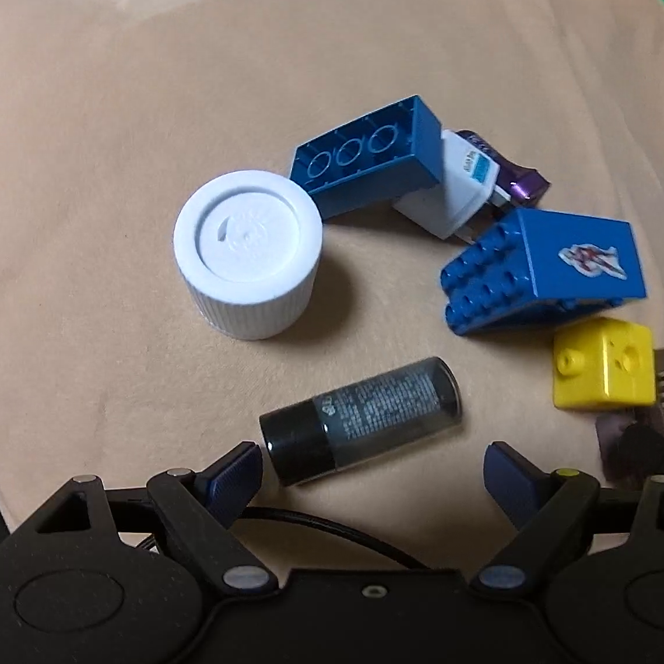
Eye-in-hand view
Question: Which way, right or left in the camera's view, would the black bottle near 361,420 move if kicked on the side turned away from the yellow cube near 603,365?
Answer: right

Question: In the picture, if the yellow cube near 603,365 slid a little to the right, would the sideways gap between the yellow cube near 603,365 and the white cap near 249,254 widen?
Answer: yes

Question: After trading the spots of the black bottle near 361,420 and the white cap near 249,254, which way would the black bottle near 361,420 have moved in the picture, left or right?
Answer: left

